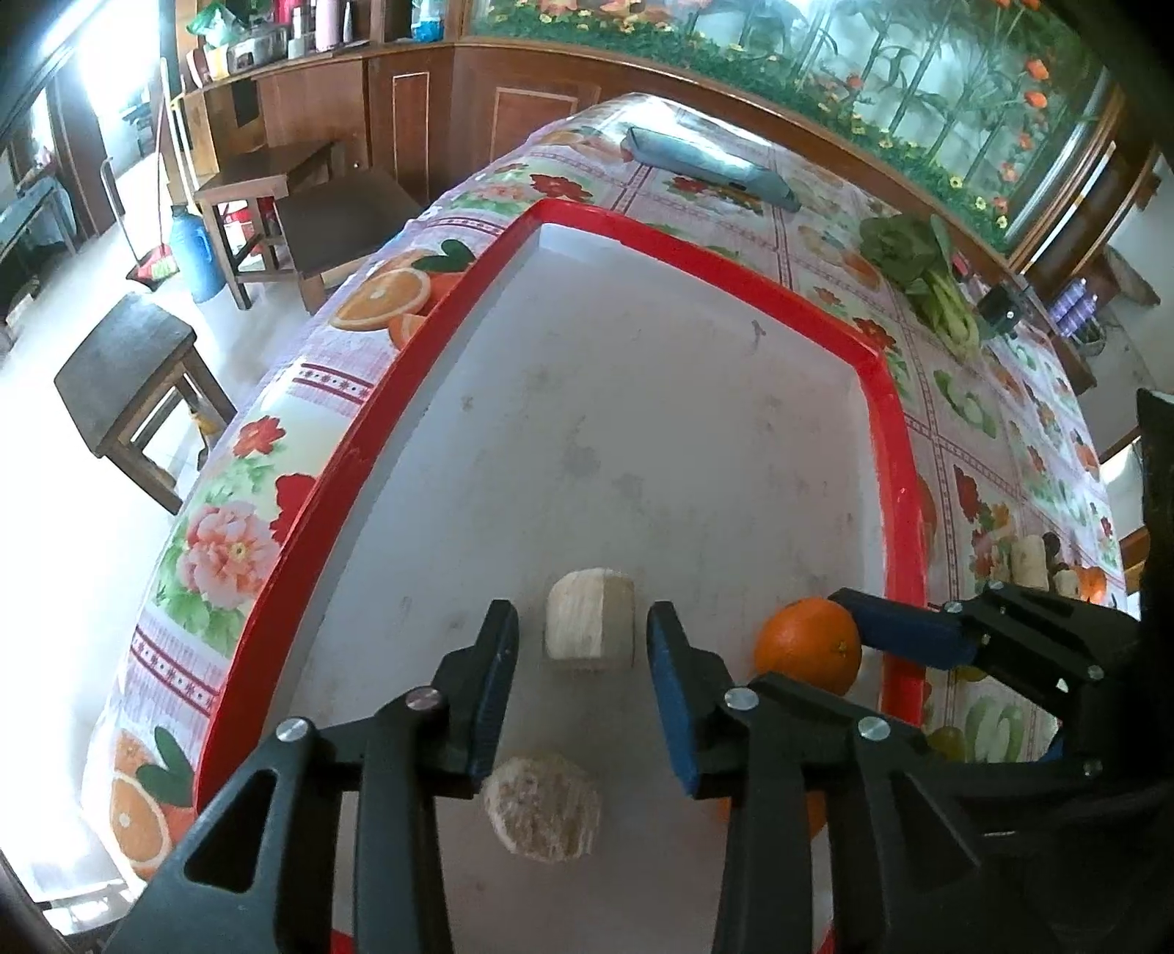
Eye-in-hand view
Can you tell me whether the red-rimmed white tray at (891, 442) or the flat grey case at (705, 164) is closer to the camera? red-rimmed white tray
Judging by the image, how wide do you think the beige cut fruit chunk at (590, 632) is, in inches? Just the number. 0.9
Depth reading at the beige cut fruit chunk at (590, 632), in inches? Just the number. 4.2
